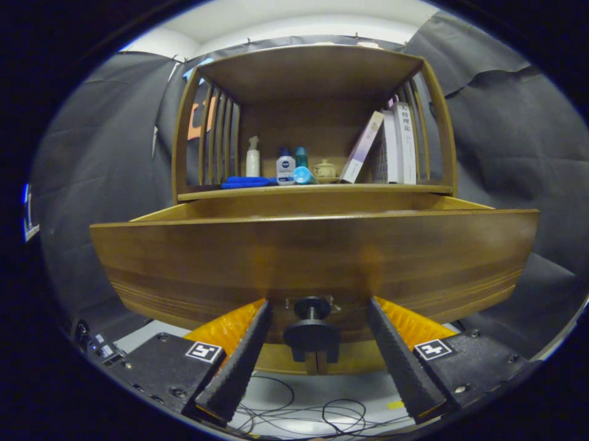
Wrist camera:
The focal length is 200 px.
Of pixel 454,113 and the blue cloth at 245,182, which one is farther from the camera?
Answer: pixel 454,113
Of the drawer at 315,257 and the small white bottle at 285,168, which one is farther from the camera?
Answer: the small white bottle
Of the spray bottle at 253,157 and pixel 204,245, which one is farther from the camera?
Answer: the spray bottle at 253,157
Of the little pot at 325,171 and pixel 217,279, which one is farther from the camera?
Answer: the little pot at 325,171
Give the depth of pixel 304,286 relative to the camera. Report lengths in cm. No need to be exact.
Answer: ~13 centimetres
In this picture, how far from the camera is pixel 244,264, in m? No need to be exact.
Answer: ~0.13 metres
